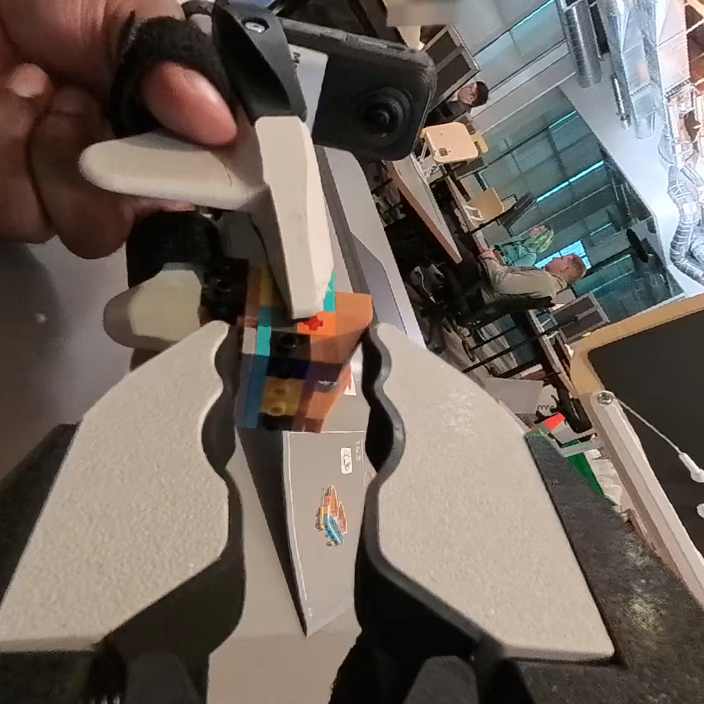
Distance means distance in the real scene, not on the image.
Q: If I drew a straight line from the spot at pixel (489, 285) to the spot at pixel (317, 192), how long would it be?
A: My estimate is 417.3 cm.
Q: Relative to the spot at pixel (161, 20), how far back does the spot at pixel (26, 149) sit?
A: Roughly 2.4 cm farther from the camera.
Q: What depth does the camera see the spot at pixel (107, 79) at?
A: Its depth is about 17.4 cm.
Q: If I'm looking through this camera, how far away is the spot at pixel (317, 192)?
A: Its depth is about 14.4 cm.
